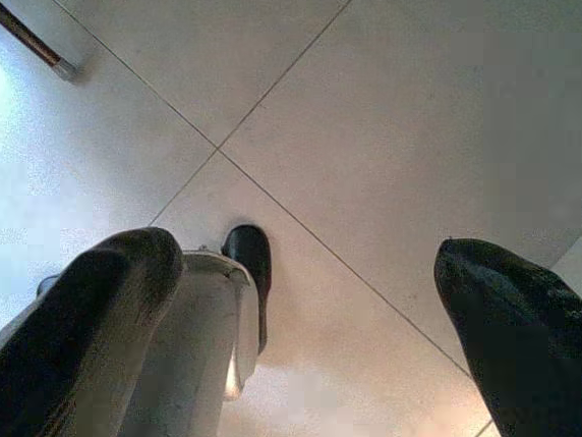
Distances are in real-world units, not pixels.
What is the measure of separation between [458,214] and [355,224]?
15.4 cm

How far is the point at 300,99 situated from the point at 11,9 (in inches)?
18.22

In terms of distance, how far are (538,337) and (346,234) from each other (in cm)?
56.1

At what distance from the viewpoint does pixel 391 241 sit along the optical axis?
0.62 m

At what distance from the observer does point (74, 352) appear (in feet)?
0.20

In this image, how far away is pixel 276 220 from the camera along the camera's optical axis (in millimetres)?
627

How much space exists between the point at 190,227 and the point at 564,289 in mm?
595

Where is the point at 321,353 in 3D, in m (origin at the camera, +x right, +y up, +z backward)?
(0.046, -0.207, -0.639)

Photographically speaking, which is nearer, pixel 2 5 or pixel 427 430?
pixel 2 5

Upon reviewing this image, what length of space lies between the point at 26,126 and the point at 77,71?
11.8cm

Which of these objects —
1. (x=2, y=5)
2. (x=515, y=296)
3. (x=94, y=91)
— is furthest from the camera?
(x=94, y=91)

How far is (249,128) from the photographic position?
2.031ft

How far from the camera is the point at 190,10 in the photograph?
60.9 cm

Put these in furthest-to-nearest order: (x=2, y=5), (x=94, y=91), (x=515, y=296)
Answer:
(x=94, y=91) > (x=2, y=5) > (x=515, y=296)

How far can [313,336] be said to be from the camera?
0.64 metres

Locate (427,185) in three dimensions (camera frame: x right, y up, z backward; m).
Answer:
(0.205, 0.049, -0.618)

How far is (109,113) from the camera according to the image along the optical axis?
0.62 meters

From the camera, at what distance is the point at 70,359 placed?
2.33 inches

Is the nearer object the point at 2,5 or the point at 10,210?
the point at 2,5

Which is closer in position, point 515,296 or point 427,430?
point 515,296

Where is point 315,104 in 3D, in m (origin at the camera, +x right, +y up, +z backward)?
(0.037, 0.171, -0.615)

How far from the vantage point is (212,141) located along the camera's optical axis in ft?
2.04

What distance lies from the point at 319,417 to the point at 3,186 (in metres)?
0.61
